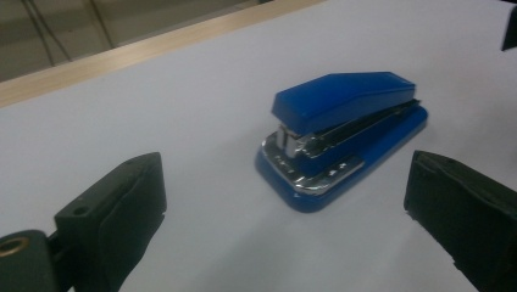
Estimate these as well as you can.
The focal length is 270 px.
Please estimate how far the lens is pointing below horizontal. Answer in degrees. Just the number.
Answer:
47
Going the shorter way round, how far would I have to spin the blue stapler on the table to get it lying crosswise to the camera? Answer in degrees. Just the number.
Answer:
37
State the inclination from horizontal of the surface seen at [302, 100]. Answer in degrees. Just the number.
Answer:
8
